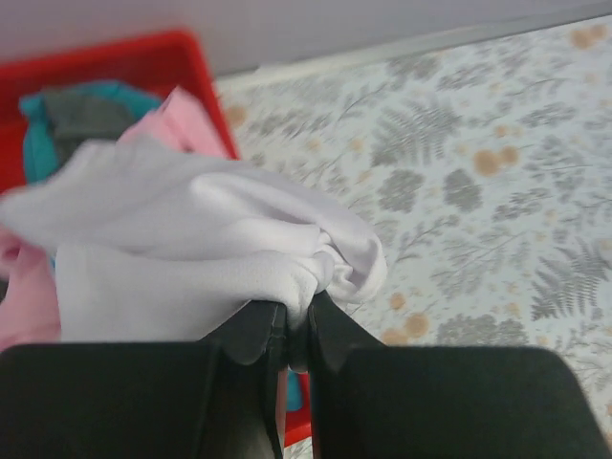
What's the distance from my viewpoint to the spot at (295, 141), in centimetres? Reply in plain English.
The range from the camera to the spot at (295, 141) is 48.1 centimetres.
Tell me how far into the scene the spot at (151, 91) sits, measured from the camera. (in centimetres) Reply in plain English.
The spot at (151, 91) has a depth from the camera of 43.8 centimetres.
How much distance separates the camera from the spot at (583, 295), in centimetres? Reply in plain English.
The spot at (583, 295) sits 51.8 centimetres from the camera.
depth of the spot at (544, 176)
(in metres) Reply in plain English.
Along the camera's viewing axis, the spot at (544, 176) is 0.539 metres out.
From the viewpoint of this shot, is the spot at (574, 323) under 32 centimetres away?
no
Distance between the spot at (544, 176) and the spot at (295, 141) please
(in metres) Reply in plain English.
The spot at (544, 176) and the spot at (295, 141) are 0.367 metres apart.
